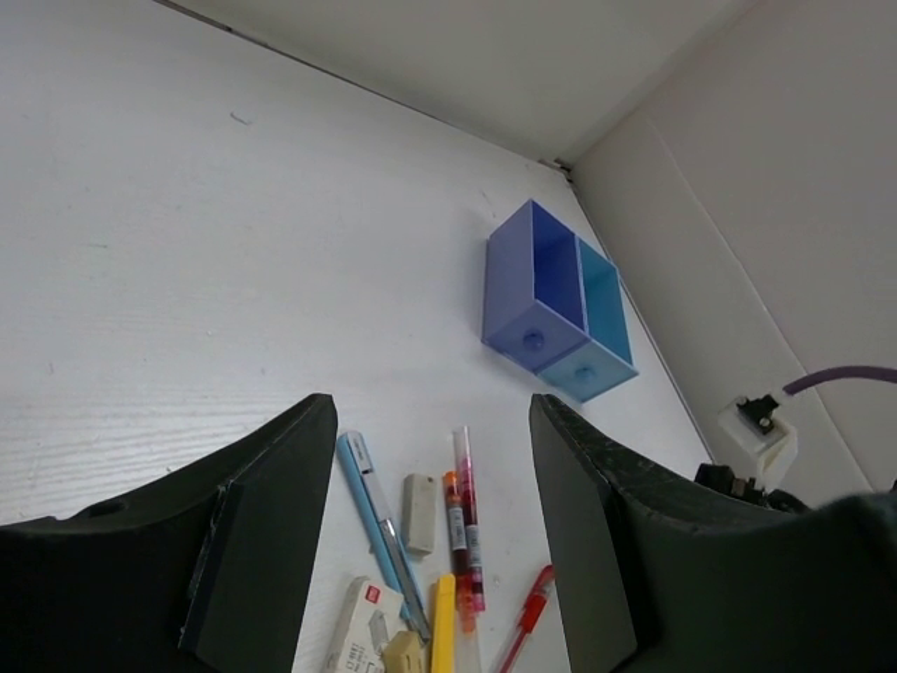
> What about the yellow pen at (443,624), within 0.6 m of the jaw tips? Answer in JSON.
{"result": true}
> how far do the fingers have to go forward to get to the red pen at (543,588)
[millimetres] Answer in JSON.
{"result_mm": 37}
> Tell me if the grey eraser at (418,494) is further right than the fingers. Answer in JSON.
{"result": false}
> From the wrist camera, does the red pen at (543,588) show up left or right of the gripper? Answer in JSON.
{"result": "right"}
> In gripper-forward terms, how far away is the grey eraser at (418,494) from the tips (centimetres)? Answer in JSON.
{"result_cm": 7.7}
